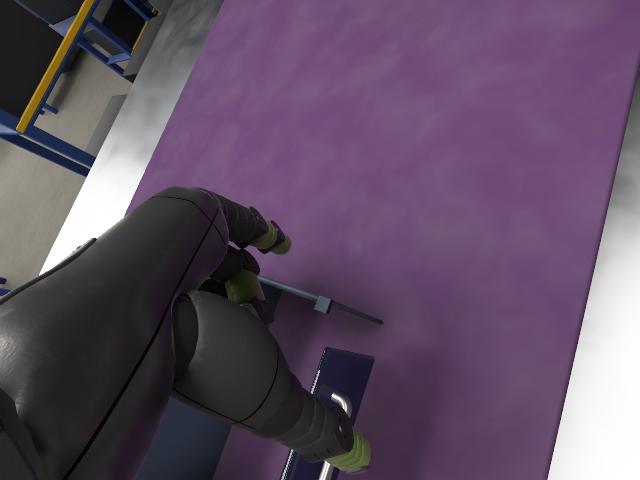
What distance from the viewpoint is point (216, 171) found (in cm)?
42.6

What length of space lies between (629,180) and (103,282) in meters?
0.27

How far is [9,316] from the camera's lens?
0.07 metres

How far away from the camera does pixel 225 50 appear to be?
511mm

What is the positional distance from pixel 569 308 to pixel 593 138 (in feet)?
0.35

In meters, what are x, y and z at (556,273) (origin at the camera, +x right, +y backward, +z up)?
(0.138, -0.215, -0.020)

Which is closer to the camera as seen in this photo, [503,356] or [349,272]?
[503,356]

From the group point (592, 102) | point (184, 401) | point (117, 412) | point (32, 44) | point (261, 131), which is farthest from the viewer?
point (32, 44)

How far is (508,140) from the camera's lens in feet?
0.84

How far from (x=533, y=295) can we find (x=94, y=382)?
22.5cm

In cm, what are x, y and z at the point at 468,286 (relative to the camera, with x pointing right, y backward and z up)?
(9.6, -23.8, -3.0)

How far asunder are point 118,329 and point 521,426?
21.2 centimetres

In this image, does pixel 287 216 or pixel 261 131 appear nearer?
pixel 287 216

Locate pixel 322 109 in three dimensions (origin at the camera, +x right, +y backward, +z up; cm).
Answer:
(0.2, -36.7, 13.0)

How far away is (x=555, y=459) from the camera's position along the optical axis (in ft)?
0.64

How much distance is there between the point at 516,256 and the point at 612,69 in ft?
0.45

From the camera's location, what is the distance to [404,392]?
0.777 feet

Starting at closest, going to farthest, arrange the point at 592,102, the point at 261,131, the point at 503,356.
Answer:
1. the point at 503,356
2. the point at 592,102
3. the point at 261,131

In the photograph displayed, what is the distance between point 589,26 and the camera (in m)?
0.25

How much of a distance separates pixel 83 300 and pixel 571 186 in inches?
10.11

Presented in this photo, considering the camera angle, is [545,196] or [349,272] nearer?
[545,196]

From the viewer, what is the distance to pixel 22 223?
3.04m

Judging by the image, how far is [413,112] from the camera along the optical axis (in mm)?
307
